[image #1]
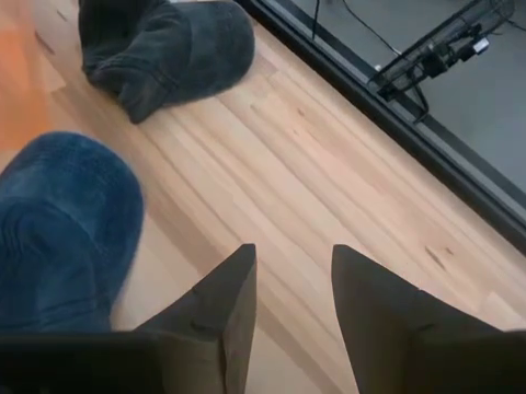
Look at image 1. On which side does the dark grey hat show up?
Left
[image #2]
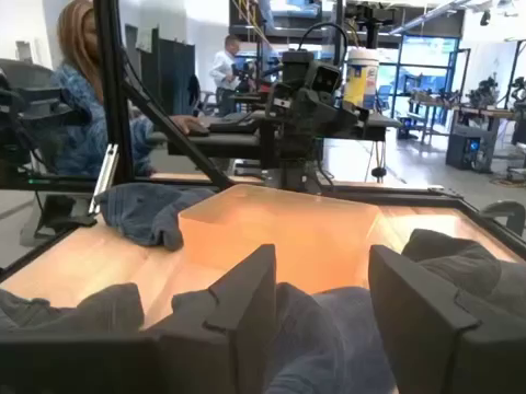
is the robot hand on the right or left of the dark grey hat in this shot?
Left
